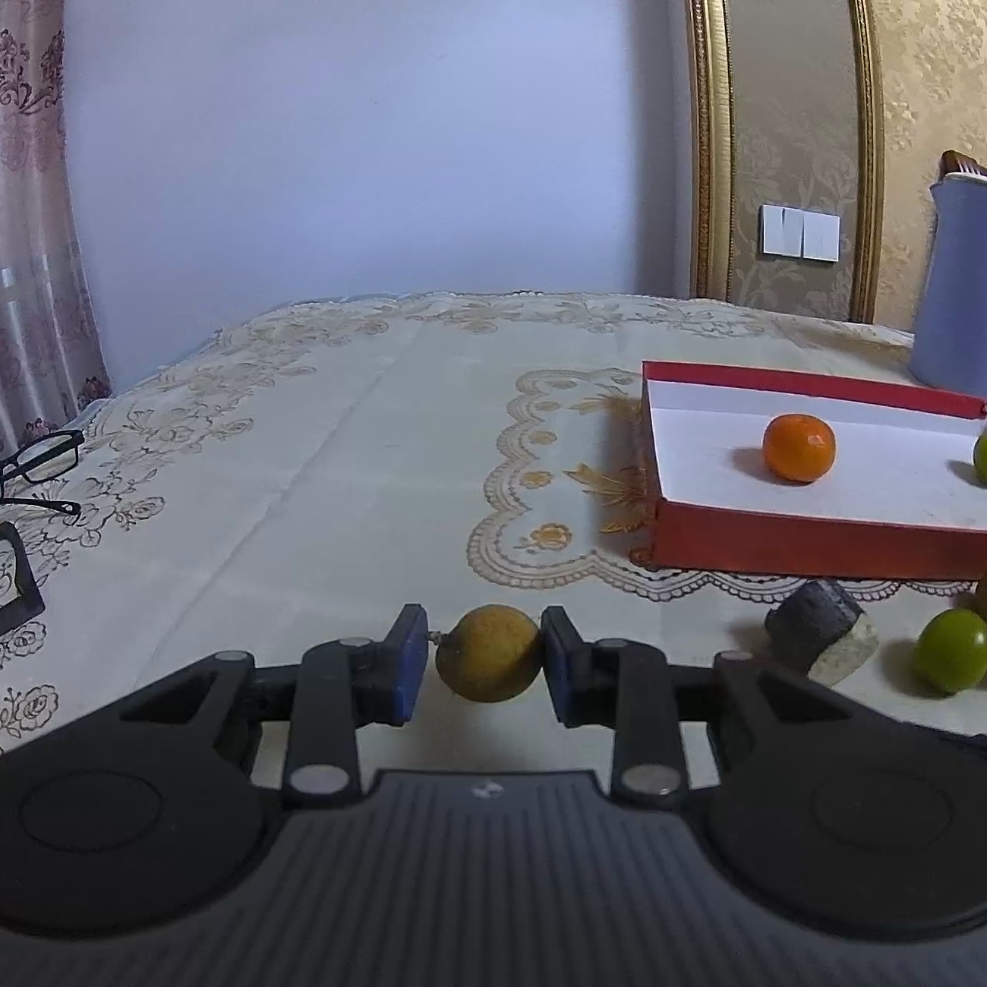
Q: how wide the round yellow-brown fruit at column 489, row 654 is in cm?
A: 2.6 centimeters
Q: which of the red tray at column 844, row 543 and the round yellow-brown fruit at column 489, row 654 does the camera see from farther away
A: the red tray
